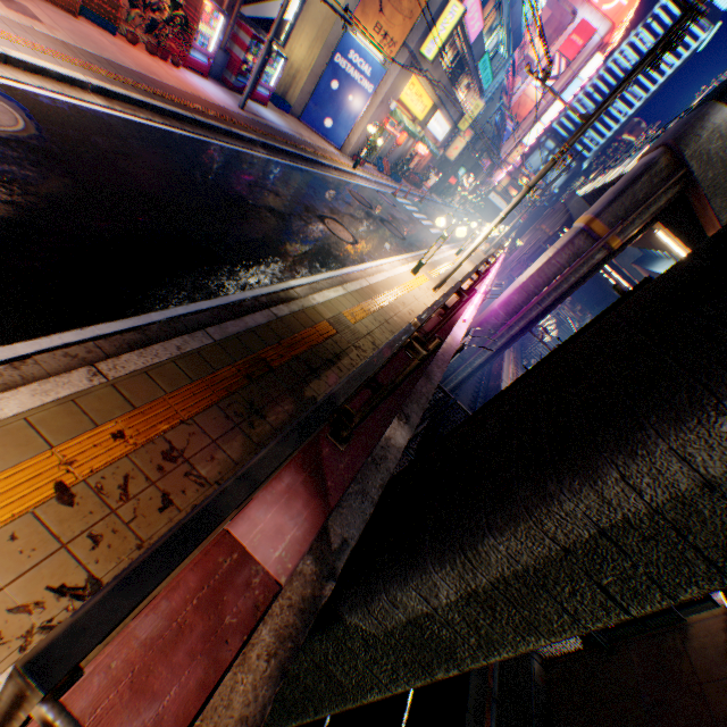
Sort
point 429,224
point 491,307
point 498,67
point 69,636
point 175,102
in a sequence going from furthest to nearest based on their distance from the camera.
1. point 498,67
2. point 429,224
3. point 491,307
4. point 175,102
5. point 69,636

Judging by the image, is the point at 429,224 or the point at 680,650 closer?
the point at 680,650

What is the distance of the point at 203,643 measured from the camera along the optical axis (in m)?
1.73

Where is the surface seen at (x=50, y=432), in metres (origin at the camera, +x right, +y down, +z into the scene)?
(-2.44, 0.54, 2.83)

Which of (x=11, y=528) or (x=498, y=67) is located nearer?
(x=11, y=528)

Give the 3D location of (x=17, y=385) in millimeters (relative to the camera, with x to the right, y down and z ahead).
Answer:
(-2938, 188, 3088)

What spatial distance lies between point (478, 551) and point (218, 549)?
8.09 feet

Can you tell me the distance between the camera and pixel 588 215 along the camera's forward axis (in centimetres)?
1391

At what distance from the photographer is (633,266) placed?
126 ft

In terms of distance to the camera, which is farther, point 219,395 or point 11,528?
point 219,395

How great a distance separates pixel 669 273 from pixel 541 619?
13.3 feet

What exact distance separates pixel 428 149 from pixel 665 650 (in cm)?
3097

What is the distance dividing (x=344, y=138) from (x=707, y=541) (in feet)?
74.4

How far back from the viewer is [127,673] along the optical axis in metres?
1.52

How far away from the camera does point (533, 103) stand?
2163 inches

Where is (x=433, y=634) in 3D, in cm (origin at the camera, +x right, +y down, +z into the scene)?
(77, 298, 400)

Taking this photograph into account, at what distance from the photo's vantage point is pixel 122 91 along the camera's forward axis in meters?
7.97

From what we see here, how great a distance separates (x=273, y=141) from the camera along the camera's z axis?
13.1 m

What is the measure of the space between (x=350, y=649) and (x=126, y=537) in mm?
3460

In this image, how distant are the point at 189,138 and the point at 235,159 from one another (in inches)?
51.0

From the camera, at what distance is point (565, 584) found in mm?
3197

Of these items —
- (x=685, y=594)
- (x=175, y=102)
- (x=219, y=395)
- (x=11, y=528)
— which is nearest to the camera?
(x=11, y=528)

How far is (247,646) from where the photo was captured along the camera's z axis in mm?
2480
